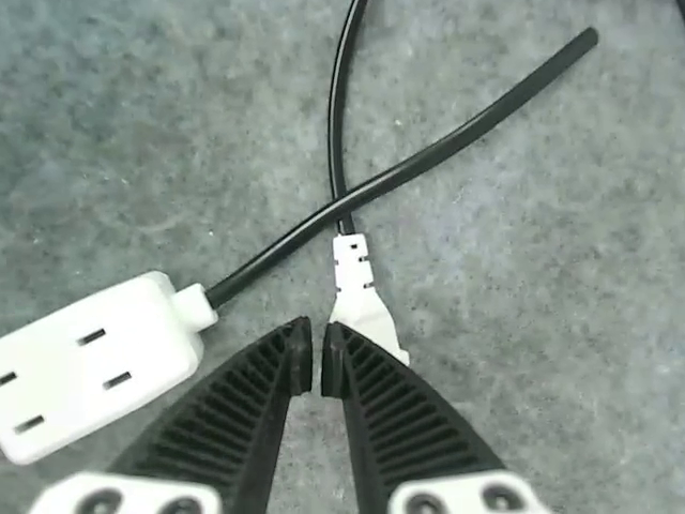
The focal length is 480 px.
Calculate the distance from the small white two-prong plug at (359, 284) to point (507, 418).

6.9cm.

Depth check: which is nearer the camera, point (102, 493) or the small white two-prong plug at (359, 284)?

Point (102, 493).

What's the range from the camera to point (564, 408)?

16.2cm.

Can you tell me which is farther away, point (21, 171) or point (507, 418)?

Point (507, 418).

